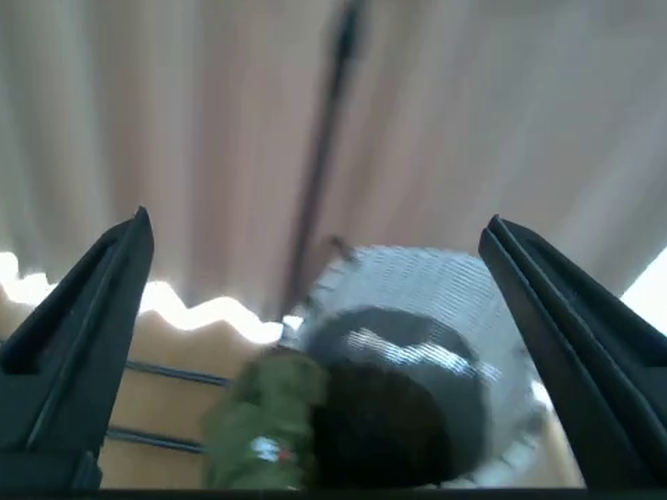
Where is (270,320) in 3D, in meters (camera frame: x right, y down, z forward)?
(-0.163, 0.182, 1.153)

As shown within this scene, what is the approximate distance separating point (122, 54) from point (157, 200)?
310mm

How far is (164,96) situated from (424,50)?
467 millimetres

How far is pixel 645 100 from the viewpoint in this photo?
842 mm

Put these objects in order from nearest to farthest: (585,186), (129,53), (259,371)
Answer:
(259,371)
(129,53)
(585,186)

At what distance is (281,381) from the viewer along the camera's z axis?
1.504 ft

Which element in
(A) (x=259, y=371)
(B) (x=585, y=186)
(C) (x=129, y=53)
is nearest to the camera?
(A) (x=259, y=371)

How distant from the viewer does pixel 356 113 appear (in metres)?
0.84

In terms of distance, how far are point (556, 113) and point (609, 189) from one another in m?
0.23

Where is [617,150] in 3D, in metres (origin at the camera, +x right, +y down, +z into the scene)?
(0.537, -0.189, 0.908)

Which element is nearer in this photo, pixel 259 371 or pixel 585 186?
pixel 259 371

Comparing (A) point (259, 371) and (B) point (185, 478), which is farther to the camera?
(B) point (185, 478)

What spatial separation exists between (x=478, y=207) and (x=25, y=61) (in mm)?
924

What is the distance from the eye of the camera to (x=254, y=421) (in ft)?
1.46

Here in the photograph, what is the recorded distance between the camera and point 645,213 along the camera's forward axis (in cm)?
94.6

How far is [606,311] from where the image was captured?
146 millimetres

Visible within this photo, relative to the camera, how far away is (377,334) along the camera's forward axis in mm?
891

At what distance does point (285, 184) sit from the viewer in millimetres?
940

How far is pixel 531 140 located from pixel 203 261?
0.75 metres

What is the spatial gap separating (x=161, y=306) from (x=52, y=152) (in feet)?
1.46

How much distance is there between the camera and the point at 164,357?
39.80 inches

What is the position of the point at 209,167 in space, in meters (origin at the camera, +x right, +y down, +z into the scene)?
(-0.256, -0.170, 0.913)

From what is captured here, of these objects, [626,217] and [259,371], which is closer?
[259,371]
